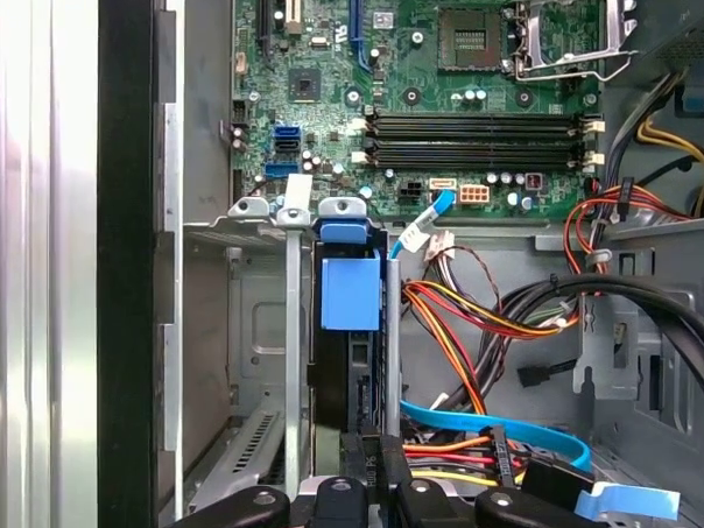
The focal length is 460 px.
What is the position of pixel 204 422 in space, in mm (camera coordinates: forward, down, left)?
(249, 87, 81)

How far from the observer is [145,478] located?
0.15 metres

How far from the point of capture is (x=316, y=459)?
17.2 centimetres

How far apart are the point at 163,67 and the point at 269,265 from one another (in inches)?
7.06

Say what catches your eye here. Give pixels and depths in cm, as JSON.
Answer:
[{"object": "flat metal disk", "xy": [347, 375], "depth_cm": 17.3}]

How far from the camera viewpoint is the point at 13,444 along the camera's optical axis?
325 millimetres

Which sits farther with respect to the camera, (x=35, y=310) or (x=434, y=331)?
(x=35, y=310)

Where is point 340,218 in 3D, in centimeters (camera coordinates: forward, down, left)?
(16.9, -1.7, 0.4)

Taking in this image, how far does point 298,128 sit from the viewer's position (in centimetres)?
30.4

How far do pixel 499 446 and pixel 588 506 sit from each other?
1.91 inches

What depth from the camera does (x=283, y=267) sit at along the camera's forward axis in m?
0.32

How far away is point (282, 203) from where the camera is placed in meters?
0.30

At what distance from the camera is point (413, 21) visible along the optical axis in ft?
1.02

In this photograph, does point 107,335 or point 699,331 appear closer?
point 107,335

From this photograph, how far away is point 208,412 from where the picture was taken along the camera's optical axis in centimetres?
25.6

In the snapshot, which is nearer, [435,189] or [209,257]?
[209,257]

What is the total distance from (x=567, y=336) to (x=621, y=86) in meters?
0.18

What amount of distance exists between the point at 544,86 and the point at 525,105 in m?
0.02
